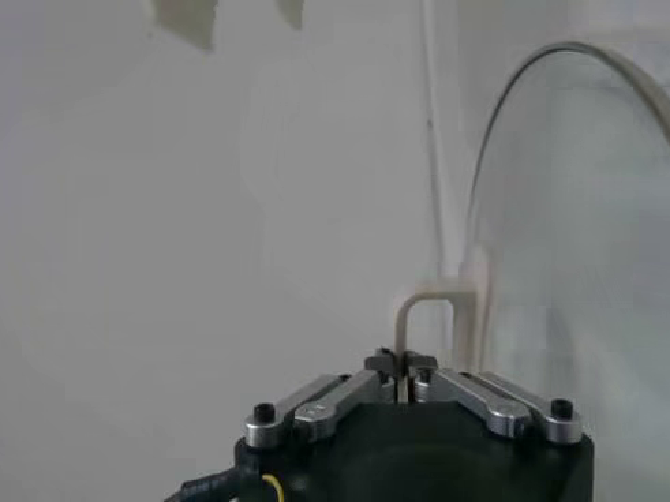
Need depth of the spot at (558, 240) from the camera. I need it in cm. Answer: 22.4 centimeters
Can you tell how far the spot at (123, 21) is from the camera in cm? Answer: 52.5 centimeters
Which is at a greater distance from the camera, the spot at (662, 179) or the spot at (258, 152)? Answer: The spot at (258, 152)
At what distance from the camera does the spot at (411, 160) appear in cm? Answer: 54.3 centimeters
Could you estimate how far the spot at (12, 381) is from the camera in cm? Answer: 62.7 centimeters
